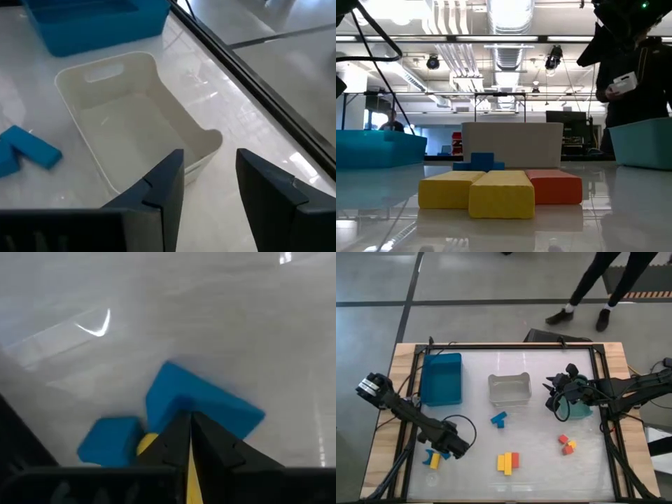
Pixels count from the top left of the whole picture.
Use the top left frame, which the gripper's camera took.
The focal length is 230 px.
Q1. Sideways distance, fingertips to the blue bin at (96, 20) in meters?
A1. left: 0.176 m

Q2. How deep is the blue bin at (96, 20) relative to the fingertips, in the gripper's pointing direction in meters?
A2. 0.333 m

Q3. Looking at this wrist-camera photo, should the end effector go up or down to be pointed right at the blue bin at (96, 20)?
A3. up

